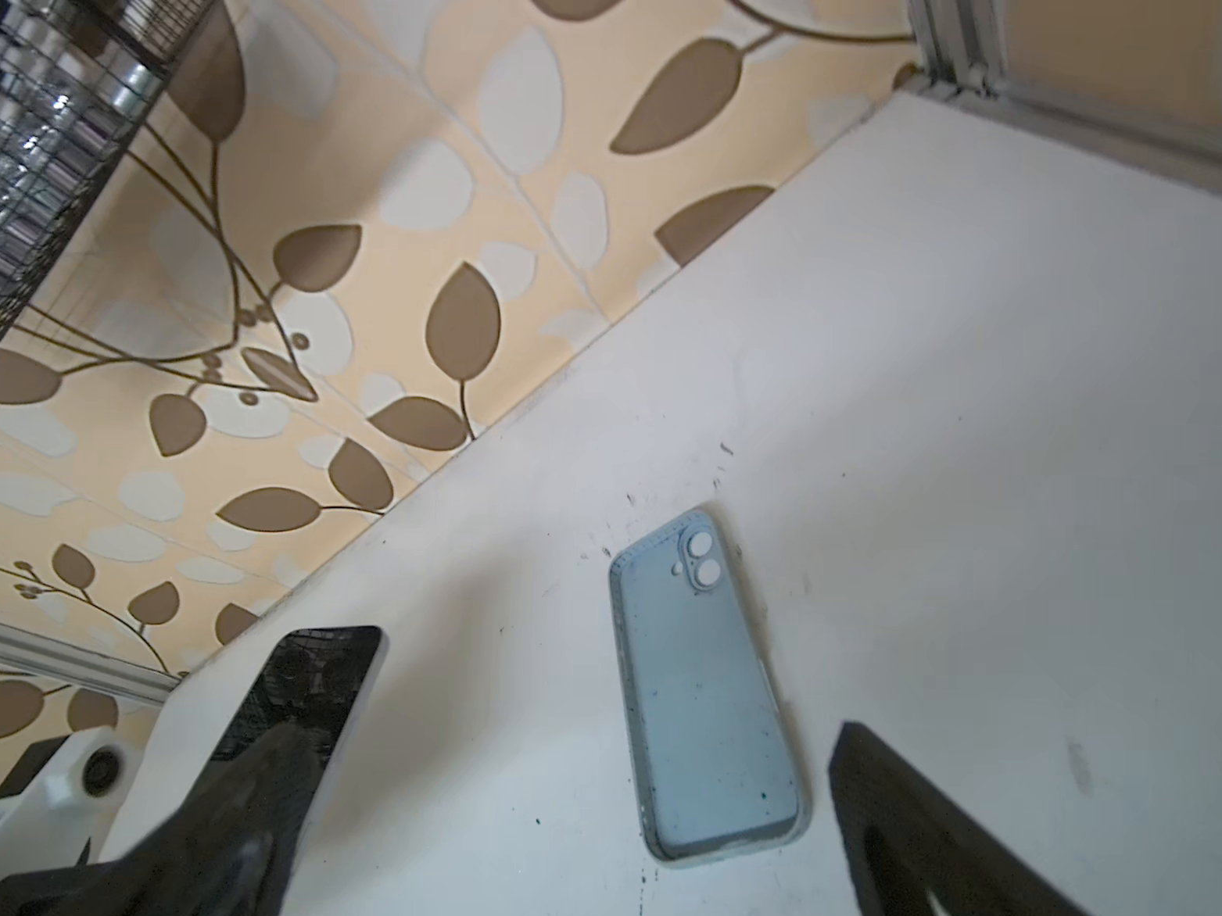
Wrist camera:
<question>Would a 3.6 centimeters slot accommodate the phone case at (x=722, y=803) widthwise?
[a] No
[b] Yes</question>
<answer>a</answer>
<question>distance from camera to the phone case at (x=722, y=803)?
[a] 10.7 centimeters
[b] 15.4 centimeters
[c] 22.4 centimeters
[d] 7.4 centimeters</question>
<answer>c</answer>
